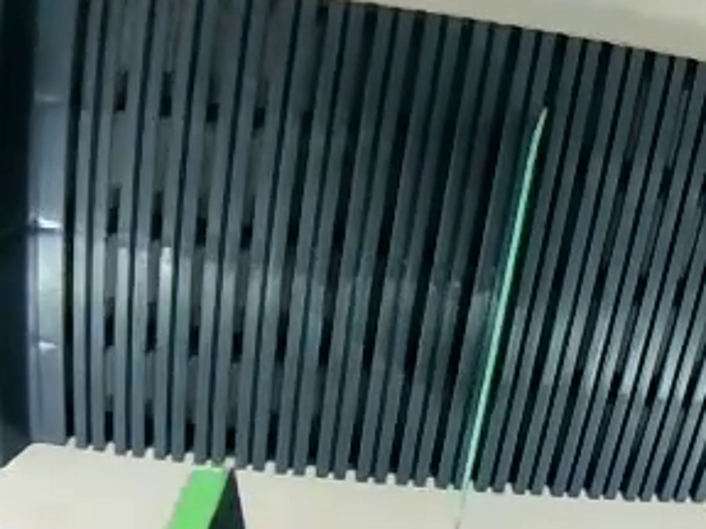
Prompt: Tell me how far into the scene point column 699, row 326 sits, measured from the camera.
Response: 31.5 cm from the camera.

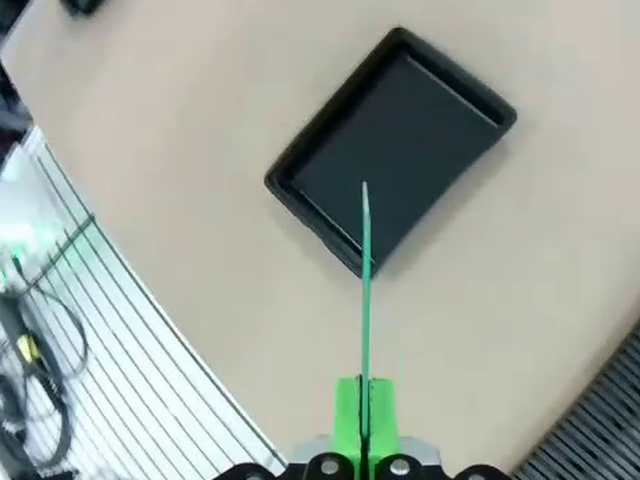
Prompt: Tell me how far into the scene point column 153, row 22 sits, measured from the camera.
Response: 56.5 cm from the camera.

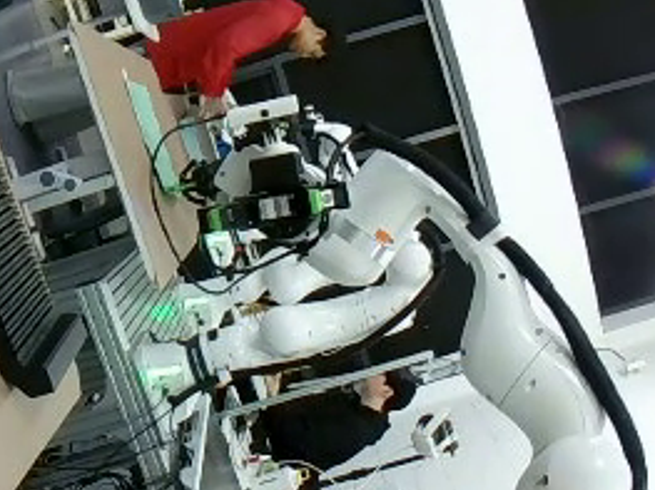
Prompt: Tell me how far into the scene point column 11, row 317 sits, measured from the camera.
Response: 87.1 cm from the camera.

